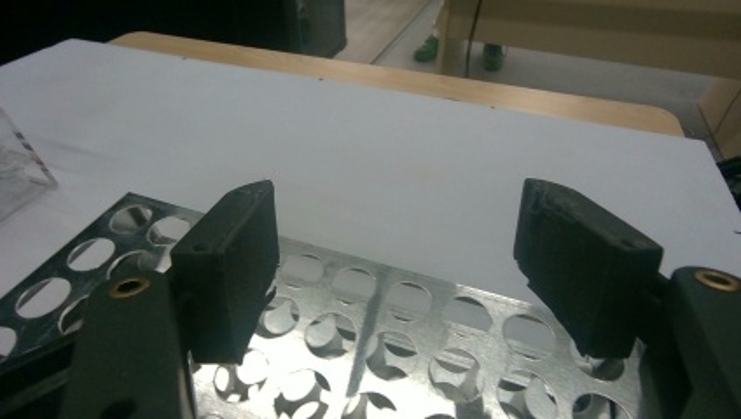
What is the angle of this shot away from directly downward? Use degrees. 46 deg
